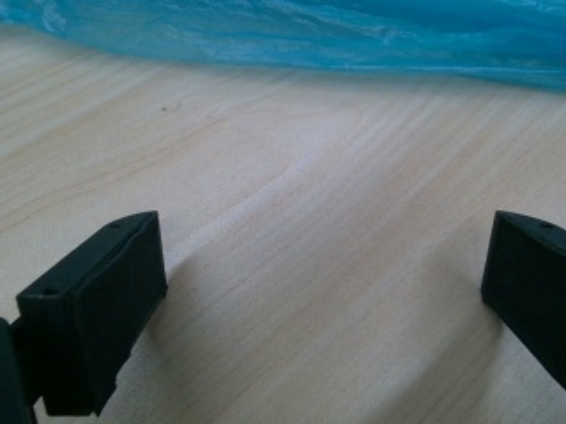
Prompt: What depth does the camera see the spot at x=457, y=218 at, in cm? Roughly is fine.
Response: 11

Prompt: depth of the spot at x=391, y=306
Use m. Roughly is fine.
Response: 0.10

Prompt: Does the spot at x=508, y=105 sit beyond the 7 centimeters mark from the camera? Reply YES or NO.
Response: YES

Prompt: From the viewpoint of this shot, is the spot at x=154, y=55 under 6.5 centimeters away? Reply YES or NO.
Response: NO

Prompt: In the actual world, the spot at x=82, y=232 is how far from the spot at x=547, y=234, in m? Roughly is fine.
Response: 0.12

